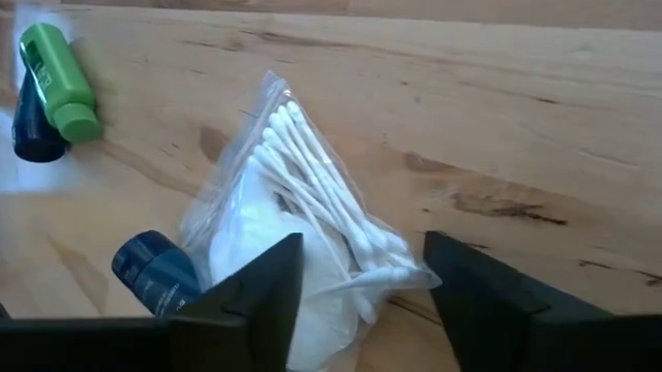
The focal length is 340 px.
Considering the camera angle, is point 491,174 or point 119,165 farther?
point 119,165

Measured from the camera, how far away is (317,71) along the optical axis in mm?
141

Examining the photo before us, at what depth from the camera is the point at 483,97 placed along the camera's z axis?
0.106m

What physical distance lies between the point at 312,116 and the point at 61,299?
12.72 inches

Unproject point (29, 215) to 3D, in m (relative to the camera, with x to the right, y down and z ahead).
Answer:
(-0.322, 0.031, 0.348)

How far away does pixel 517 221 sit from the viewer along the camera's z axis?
0.102 m

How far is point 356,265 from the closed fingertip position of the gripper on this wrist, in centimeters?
1.0

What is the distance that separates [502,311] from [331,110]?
98mm

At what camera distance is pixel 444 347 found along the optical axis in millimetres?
115

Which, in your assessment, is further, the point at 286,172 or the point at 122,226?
the point at 122,226

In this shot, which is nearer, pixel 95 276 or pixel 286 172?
pixel 286 172

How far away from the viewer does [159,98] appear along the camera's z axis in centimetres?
20.7

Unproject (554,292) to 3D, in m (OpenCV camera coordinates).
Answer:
(0.043, 0.021, 0.066)

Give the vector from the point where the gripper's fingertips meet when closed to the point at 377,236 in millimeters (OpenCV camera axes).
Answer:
(2, -2, 2)

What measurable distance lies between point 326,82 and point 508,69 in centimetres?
6.8

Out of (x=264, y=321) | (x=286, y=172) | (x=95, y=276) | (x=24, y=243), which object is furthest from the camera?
(x=24, y=243)

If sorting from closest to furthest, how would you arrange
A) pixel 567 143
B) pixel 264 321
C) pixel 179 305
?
pixel 264 321 → pixel 567 143 → pixel 179 305

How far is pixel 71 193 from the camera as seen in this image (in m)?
0.286

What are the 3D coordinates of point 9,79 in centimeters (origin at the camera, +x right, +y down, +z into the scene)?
(-36.0, -11.7, 36.7)

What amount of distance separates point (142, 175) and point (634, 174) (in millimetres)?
247

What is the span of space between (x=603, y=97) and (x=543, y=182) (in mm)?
27

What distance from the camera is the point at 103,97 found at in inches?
9.77

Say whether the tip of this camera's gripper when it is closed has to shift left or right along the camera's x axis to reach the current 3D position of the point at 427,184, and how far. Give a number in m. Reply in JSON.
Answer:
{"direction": "right", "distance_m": 0.021}

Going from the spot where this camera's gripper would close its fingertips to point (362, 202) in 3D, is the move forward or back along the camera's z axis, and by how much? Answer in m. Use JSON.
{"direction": "forward", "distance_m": 0.022}

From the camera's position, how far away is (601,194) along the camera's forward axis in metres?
0.091

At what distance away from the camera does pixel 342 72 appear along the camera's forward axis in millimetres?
134

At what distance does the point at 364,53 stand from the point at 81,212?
278 millimetres
